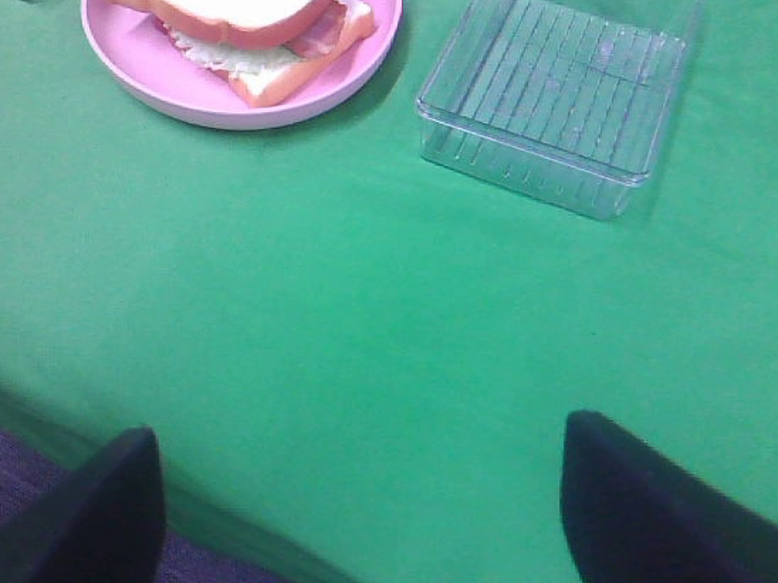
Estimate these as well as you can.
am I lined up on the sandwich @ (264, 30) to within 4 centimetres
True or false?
false

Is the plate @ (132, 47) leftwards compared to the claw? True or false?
true

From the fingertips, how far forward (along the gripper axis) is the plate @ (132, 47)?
15.4 inches

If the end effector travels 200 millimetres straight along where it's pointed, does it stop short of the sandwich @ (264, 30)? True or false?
true

